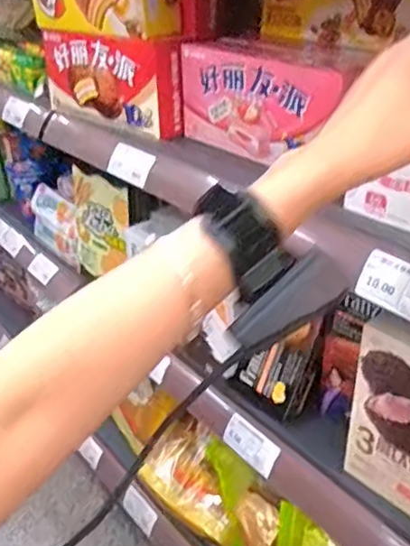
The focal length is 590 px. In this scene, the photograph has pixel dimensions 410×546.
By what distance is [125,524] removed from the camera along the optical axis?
3.441 feet

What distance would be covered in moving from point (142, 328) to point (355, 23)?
0.45 m

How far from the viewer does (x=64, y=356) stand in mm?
292

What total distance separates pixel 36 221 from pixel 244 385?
0.57 meters

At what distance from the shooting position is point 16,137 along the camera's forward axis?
1212mm

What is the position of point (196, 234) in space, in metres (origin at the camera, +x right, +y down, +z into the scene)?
(-0.005, -0.021, 0.323)

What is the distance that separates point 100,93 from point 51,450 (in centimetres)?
55.5

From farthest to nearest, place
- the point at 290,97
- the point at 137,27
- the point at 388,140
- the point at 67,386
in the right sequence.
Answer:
the point at 137,27 → the point at 290,97 → the point at 388,140 → the point at 67,386

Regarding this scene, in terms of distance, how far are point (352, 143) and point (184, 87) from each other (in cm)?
39.4

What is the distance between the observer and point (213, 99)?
2.118 ft

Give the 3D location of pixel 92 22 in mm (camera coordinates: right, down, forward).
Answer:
(-136, -304, 694)

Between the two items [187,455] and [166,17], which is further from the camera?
[187,455]

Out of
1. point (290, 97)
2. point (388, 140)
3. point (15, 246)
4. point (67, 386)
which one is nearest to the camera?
point (67, 386)

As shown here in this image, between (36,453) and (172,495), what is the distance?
650mm

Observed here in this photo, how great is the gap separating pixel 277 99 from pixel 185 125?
163 mm

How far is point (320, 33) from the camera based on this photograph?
0.65 metres

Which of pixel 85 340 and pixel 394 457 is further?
pixel 394 457

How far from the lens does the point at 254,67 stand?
582mm

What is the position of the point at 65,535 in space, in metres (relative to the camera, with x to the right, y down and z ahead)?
(-0.239, 0.449, 1.042)

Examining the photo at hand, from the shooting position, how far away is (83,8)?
0.70 metres

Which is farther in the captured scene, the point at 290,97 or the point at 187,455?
the point at 187,455

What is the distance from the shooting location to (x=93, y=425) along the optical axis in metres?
0.31

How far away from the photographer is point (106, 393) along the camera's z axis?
30.9 centimetres
